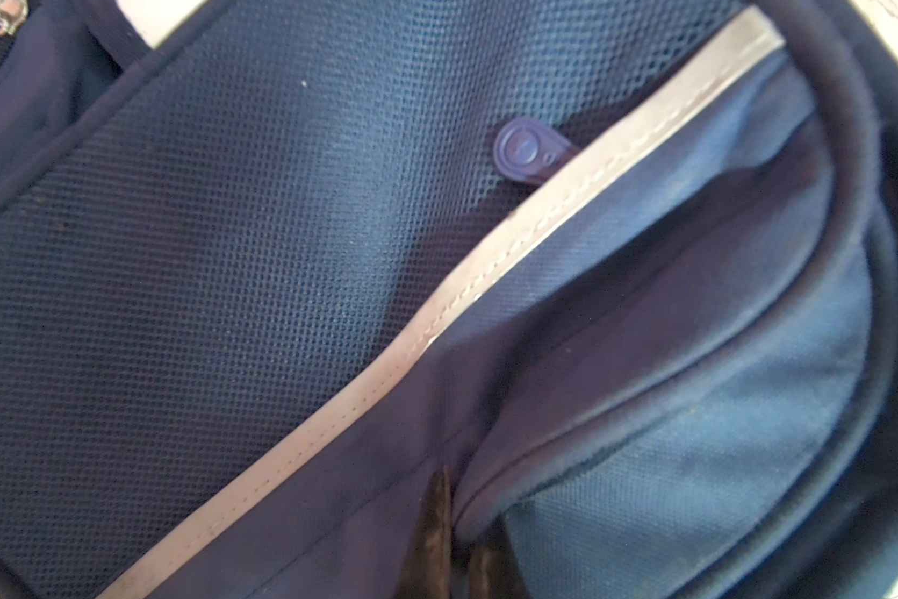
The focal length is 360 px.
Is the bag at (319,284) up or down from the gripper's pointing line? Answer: Move up.
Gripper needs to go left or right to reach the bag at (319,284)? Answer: Left, no doubt.
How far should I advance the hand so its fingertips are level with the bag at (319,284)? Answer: 2.2 cm or so.
